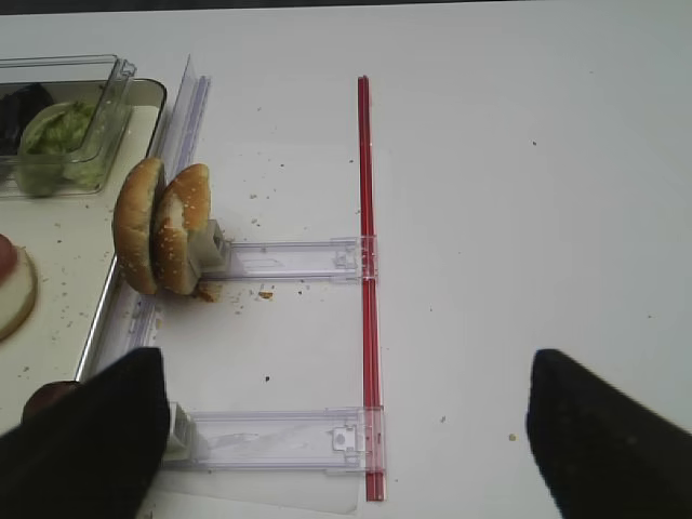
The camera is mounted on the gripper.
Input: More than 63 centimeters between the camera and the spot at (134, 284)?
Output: no
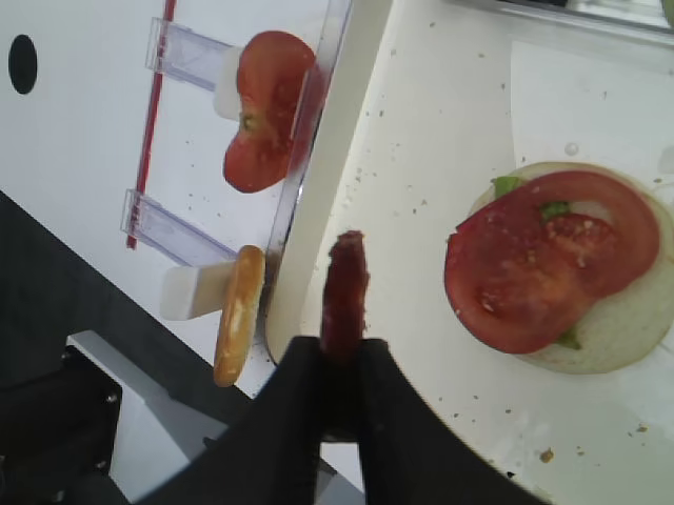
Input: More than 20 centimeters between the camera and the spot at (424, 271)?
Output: yes
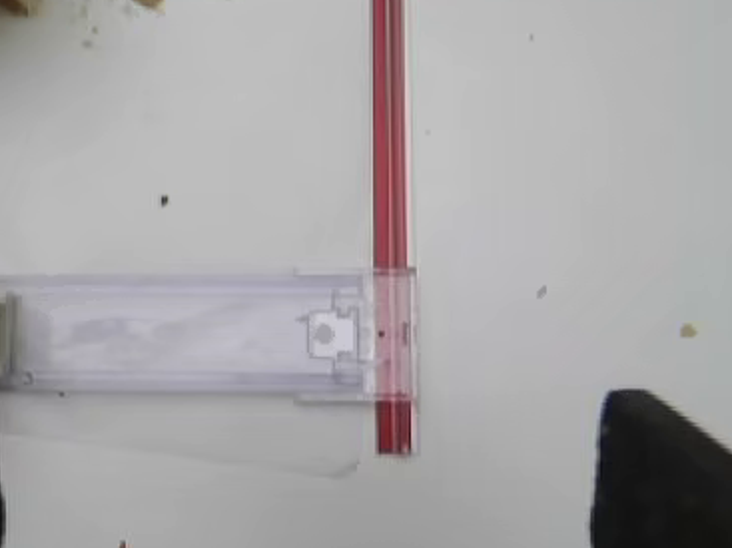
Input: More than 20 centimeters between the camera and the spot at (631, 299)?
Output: yes
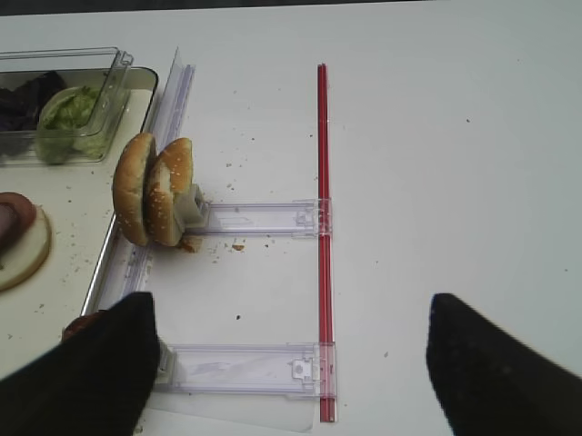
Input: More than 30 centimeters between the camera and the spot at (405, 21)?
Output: yes
